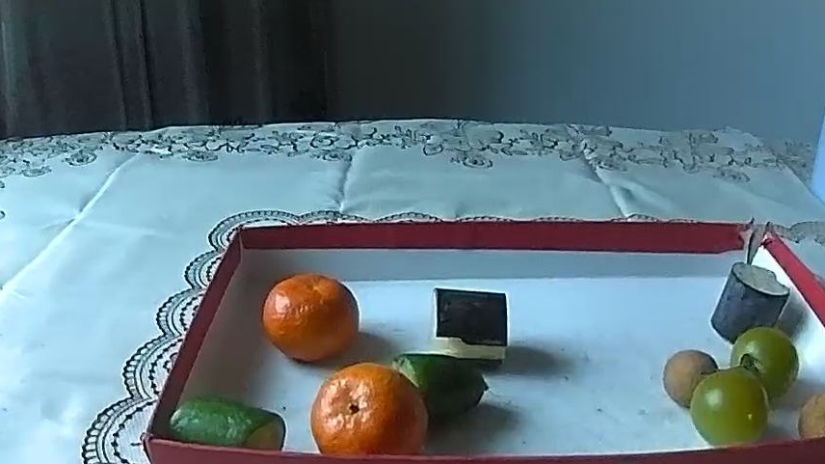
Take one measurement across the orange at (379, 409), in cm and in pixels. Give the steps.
True size ≈ 4.2 cm
Edges: (311, 409), (425, 409)
Apparent size = 425 - 311 = 114 px
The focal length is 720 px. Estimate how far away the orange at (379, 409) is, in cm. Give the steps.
Depth = focal length × true size / apparent size = 720 × 4.2 / 114 = 26.5 cm
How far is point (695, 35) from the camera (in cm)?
109.4
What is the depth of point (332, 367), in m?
0.334
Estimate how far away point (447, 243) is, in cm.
39.9
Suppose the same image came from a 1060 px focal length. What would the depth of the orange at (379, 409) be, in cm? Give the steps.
Depth = focal length × true size / apparent size = 1060 × 4.2 / 114 = 39.1 cm
